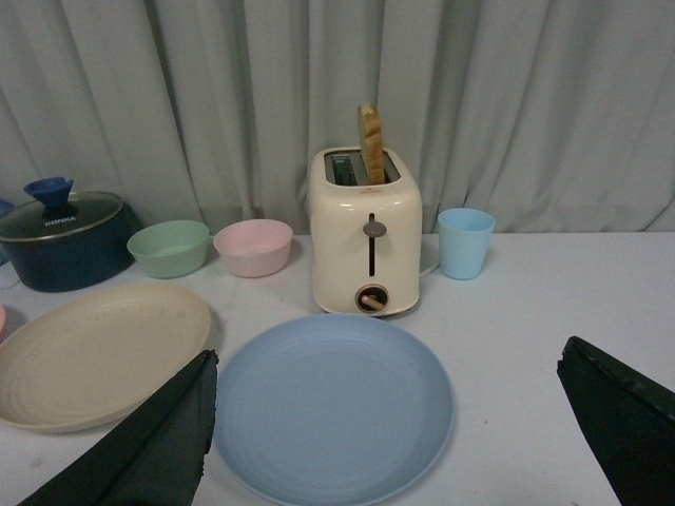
Q: Tell me how far into the scene the surface at <34, 406> sits, measured from the camera.
A: 407 mm
Q: Tell me how far into the scene the surface at <7, 240> sits, measured from the camera.
A: 549 mm
Q: Tell me how far into the scene the surface at <336, 424> sits, measured from the camera.
A: 386 mm
Q: Tell me how far into the scene the surface at <577, 362> sits, measured from the camera.
A: 91 mm
Q: Tell me how far into the scene the surface at <580, 325> sits, measured from the camera.
A: 515 mm
